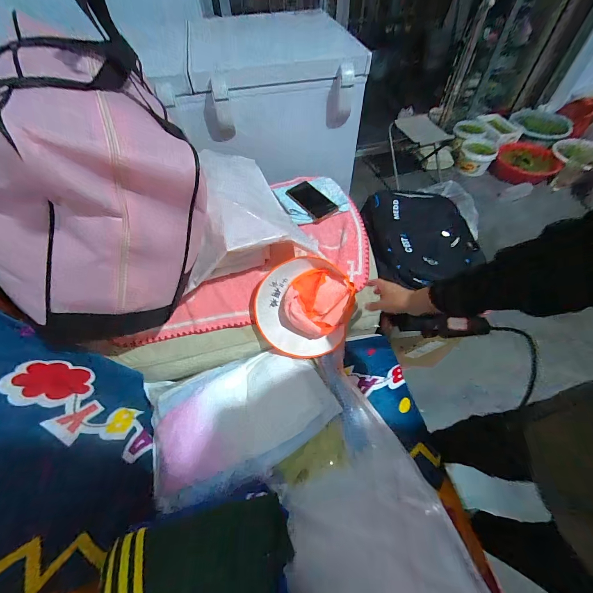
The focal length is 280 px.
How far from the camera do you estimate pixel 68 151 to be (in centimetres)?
30.6

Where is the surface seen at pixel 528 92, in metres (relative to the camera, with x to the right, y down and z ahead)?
(1.658, -1.459, 2.023)

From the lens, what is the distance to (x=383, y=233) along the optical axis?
85.2 cm

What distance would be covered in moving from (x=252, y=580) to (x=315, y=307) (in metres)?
0.51

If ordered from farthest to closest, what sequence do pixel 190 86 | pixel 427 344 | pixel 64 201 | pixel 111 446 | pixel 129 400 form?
pixel 427 344, pixel 190 86, pixel 129 400, pixel 111 446, pixel 64 201

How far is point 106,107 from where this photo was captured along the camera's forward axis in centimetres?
35.4

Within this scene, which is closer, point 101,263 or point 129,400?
point 101,263

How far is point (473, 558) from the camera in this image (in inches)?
21.24

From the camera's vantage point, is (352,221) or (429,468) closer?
(429,468)

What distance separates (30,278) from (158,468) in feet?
1.45

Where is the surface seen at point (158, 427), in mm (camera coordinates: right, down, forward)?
(-312, 296, 640)

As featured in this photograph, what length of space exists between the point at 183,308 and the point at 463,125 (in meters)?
2.37

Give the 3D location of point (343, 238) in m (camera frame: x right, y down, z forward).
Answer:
(0.127, -0.155, 0.759)

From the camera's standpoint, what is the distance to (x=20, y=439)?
41.4 centimetres

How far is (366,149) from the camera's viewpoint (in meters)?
2.02

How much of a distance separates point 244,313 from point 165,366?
22.5 centimetres

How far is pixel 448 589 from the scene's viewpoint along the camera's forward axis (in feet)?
1.65

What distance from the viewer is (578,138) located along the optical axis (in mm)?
1836

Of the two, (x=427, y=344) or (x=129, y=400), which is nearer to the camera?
(x=129, y=400)

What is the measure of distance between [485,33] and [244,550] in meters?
2.73

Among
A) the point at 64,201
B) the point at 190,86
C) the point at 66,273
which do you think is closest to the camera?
the point at 64,201

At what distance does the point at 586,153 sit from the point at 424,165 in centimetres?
93.2

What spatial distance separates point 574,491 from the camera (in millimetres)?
397
